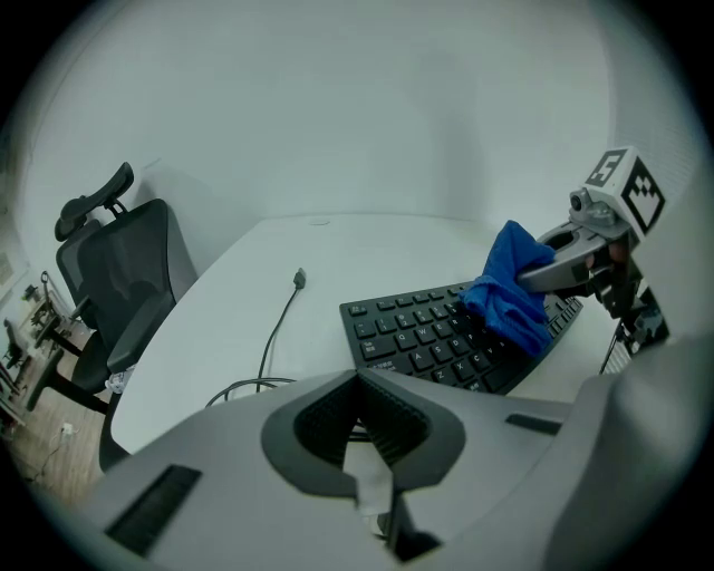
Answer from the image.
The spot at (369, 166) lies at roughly 44.4 cm from the camera.
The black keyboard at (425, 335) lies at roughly 13.2 cm from the camera.
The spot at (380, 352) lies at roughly 12.0 cm from the camera.
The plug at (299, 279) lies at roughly 21.1 cm from the camera.
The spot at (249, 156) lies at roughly 38.0 cm from the camera.
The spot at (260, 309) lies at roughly 18.5 cm from the camera.
